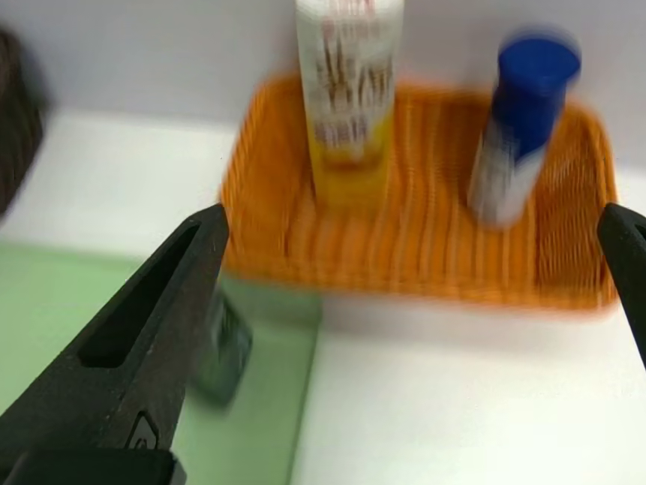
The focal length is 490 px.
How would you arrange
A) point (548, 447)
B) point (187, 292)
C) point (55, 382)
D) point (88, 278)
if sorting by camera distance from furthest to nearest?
point (88, 278) → point (548, 447) → point (187, 292) → point (55, 382)

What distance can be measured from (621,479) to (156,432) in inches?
14.88

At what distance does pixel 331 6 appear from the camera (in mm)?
253

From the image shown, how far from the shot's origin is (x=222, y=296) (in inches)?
12.54

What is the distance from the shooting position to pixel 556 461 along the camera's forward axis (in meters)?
0.343

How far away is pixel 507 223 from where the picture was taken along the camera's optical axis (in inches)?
16.55

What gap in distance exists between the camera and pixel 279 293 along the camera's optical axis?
0.425 meters

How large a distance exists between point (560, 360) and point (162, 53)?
0.434 meters

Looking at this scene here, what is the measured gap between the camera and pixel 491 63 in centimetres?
38.7

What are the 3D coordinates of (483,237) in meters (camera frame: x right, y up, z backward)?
(0.144, 0.004, -0.424)

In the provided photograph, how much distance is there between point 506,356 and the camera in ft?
1.261

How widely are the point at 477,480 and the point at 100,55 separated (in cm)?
48.3

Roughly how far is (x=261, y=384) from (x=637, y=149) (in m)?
0.407

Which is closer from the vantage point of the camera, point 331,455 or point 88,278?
point 331,455

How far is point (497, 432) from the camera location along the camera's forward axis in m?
0.357

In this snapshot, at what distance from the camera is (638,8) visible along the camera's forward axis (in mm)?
319

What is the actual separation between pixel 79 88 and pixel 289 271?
0.333 m

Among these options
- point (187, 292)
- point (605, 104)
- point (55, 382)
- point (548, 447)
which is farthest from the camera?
point (605, 104)

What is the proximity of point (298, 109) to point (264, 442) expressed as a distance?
28.1 centimetres

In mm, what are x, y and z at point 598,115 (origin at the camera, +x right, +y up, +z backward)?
(246, 113, -411)

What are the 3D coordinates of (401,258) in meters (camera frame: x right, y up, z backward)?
(0.069, -0.014, -0.421)

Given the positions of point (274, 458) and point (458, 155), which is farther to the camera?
point (458, 155)
